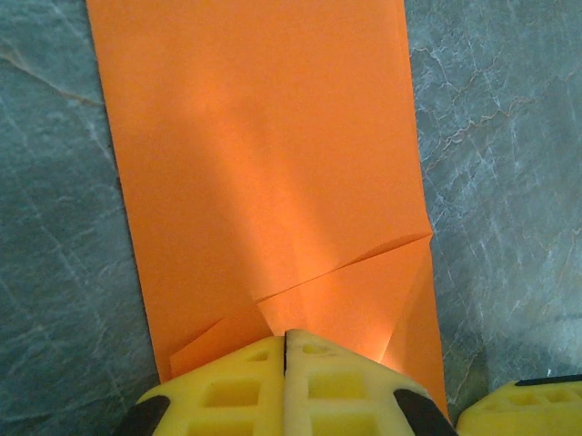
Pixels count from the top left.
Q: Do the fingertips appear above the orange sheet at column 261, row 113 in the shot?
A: No.
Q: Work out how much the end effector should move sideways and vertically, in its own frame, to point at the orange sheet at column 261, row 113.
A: 0.008 meters left / 0.056 meters up.
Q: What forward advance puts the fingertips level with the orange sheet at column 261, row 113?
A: 0.024 meters forward.
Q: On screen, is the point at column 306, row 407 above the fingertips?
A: No.
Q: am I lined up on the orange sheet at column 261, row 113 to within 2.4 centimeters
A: No.
